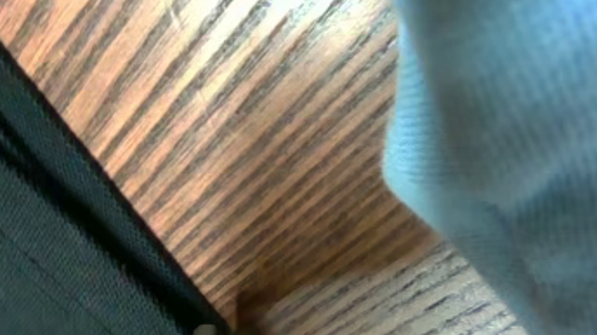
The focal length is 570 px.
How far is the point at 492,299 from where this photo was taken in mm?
95

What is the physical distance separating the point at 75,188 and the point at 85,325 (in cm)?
3.1

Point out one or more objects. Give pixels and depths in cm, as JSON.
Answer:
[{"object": "table", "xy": [247, 66], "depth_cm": 8.6}]

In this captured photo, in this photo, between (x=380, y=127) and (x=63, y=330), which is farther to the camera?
(x=63, y=330)

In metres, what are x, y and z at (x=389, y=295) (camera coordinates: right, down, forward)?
(0.015, 0.022, 0.098)

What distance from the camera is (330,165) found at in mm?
91

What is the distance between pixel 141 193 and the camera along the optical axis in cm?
10.0

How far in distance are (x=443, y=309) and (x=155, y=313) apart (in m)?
0.052

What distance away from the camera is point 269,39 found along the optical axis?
84mm

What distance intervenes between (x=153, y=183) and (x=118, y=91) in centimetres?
1.8

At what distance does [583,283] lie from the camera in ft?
0.196

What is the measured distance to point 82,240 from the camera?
10.4cm

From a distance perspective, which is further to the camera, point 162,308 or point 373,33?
point 162,308

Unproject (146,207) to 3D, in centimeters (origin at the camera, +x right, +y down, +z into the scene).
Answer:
(-2.8, 0.7, 10.1)

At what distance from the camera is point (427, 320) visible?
99mm

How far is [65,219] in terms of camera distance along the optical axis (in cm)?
10.3

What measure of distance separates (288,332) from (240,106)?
4.4 centimetres
